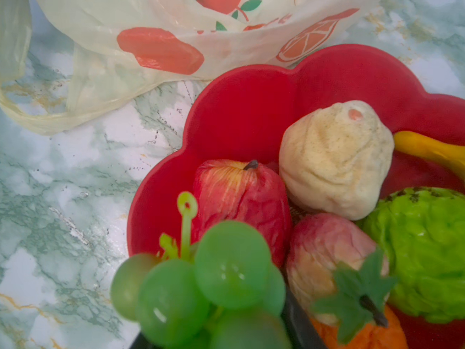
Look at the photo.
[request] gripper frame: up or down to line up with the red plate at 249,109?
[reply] up
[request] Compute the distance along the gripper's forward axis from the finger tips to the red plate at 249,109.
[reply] about 4.4 inches
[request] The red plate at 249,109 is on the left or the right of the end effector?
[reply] right
